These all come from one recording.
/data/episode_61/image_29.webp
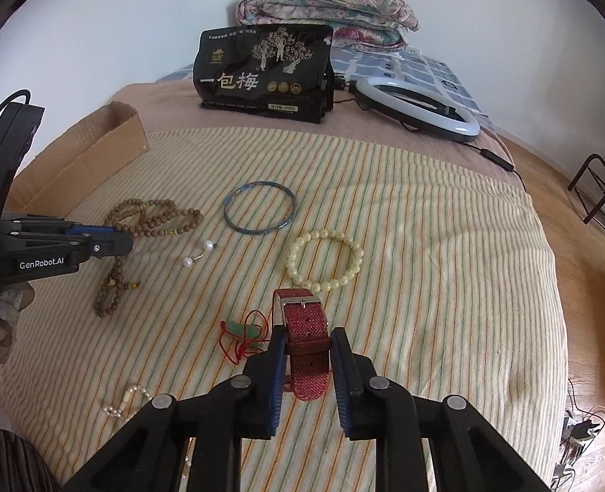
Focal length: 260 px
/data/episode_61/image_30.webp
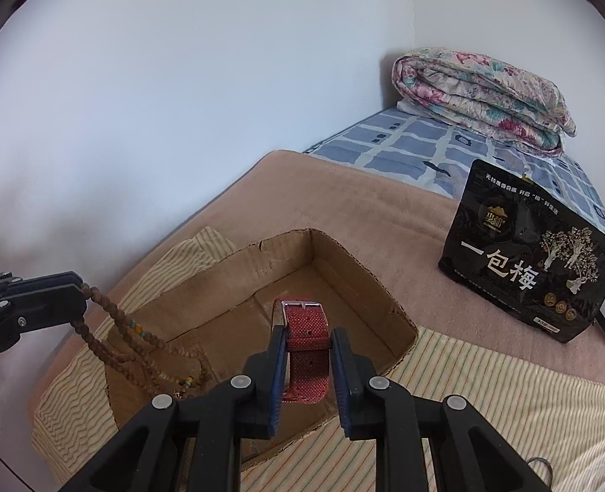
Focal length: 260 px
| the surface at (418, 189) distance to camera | 42.4 cm. |
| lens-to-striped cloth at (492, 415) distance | 16.0 cm. |
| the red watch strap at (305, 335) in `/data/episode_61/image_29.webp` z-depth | 11.1 cm. |
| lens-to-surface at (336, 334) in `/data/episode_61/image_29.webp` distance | 10.8 cm. |
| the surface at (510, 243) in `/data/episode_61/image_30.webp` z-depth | 22.1 cm. |
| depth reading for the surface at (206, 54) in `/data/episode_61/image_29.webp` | 32.6 cm. |
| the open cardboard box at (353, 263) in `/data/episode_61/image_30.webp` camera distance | 23.7 cm. |
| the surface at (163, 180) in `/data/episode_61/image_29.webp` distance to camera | 27.1 cm. |
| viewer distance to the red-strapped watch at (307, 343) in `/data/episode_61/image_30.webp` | 10.7 cm. |
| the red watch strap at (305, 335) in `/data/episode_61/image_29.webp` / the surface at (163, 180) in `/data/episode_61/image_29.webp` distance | 26.0 cm. |
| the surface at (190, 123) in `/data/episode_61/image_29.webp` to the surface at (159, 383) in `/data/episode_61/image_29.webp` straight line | 37.4 cm. |
